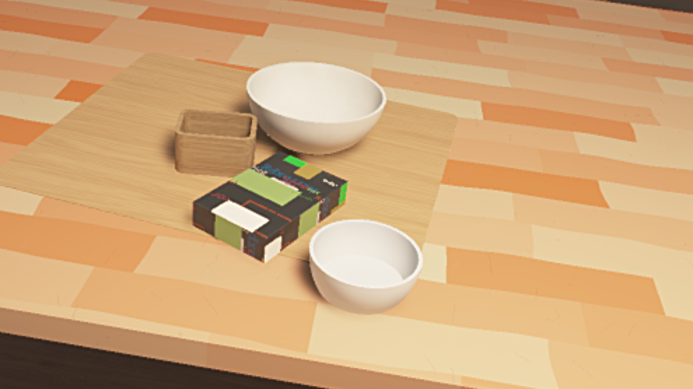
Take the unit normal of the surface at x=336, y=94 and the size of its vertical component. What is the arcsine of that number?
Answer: Around 29 degrees
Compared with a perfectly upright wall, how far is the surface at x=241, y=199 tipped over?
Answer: Around 90 degrees
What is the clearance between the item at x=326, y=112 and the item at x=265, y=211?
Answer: Around 0.7 inches
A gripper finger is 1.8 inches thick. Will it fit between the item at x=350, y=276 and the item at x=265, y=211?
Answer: Nope
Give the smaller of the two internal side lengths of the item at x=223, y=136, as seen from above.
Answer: Around 1.8 inches
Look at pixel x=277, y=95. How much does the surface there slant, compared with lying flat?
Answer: Around 58 degrees
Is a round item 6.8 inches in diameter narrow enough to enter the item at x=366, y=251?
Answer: Nope
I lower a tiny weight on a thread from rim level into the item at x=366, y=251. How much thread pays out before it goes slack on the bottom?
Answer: Around 1.1 inches
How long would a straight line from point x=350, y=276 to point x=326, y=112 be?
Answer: Around 10.8 inches
